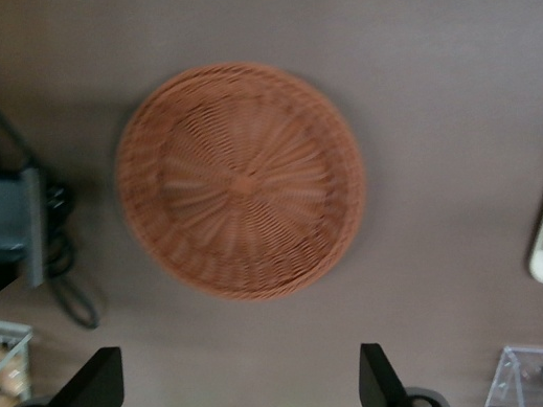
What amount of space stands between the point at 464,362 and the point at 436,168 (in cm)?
31.8

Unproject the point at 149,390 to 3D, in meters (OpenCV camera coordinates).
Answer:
(-0.202, 0.310, 0.675)

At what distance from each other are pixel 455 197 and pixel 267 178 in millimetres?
248

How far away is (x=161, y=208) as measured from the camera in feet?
1.768

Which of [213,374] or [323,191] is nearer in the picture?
[323,191]

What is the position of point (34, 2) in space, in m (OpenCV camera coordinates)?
(-0.272, -0.231, 0.490)

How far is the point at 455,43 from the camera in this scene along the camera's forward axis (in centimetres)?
45.8

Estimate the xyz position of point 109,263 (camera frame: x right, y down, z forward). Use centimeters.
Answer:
(-23.3, 8.6, 59.8)

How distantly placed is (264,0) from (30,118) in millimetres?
330

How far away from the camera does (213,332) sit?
0.623 meters

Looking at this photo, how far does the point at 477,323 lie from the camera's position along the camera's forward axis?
577 millimetres

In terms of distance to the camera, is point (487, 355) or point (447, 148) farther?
point (487, 355)

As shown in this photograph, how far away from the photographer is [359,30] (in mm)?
464

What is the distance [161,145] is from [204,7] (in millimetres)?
169

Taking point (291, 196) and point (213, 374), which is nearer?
point (291, 196)

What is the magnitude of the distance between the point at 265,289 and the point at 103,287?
256 millimetres

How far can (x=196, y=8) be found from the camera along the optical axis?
474 mm

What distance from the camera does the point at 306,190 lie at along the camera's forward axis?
0.518m

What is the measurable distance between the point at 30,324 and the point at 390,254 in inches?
22.09

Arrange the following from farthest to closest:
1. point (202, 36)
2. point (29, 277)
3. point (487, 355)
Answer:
point (487, 355), point (29, 277), point (202, 36)

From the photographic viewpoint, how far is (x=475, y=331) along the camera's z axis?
582 millimetres

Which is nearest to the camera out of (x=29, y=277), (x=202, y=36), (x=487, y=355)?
(x=202, y=36)

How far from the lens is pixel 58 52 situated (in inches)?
19.94
